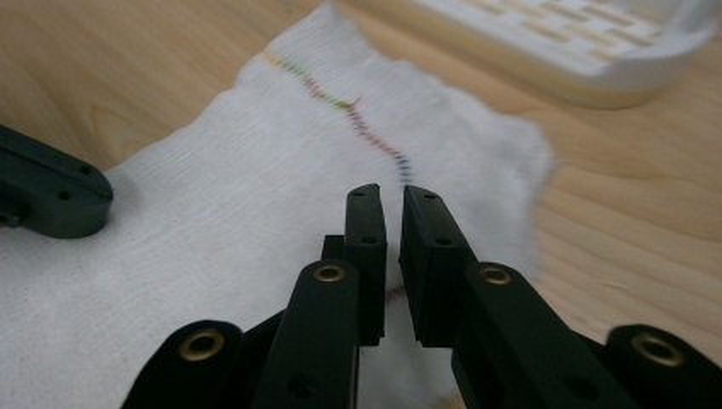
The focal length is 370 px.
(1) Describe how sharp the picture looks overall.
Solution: Somewhat soft and slightly blurry
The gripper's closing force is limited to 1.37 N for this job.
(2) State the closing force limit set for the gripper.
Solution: The closing force limit is 1.37 N.
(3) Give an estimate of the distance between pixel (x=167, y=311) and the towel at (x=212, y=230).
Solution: 3.5 cm
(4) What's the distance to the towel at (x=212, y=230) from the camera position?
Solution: 13.3 cm
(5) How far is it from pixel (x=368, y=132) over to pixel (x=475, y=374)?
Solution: 10.6 cm
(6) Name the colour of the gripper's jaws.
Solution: Black
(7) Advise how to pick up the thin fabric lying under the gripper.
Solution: Pinch a loose fold gently and lift slowly so the fabric doesn't snag or stretch.
